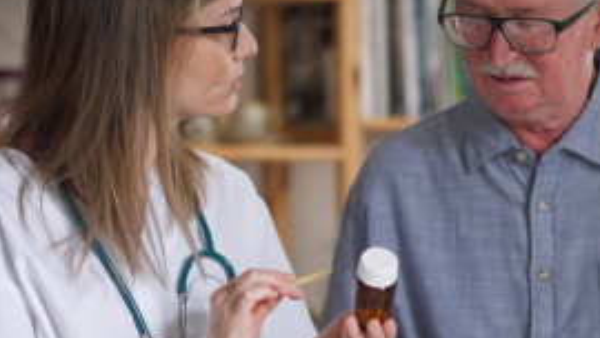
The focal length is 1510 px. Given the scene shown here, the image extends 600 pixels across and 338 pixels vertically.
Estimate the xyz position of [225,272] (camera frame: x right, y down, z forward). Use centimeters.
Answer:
(-9, 13, 192)

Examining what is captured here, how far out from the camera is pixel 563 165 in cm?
206

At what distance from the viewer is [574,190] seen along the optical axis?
206 centimetres

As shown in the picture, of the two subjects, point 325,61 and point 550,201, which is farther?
point 325,61

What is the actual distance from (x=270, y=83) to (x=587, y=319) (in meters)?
1.98

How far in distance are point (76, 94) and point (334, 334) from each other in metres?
0.45

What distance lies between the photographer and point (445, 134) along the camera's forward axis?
2.17 metres

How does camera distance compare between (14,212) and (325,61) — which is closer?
(14,212)

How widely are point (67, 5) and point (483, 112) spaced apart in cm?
60

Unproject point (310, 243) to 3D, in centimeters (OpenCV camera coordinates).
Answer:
(3, 19, 395)

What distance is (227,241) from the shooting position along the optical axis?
199 centimetres

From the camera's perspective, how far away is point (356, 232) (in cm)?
215

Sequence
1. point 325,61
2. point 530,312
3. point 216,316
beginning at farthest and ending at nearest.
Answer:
point 325,61, point 530,312, point 216,316

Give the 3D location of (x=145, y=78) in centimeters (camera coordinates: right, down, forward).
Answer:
(-19, -11, 189)

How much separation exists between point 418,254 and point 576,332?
0.81 feet

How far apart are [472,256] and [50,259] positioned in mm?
599

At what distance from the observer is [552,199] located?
2.05 m

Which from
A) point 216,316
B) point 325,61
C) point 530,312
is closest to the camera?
point 216,316

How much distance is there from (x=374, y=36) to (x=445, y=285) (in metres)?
1.79

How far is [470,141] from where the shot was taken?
6.98 ft

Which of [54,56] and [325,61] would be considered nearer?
[54,56]

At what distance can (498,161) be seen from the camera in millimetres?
2094

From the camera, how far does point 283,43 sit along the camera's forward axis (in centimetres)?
385
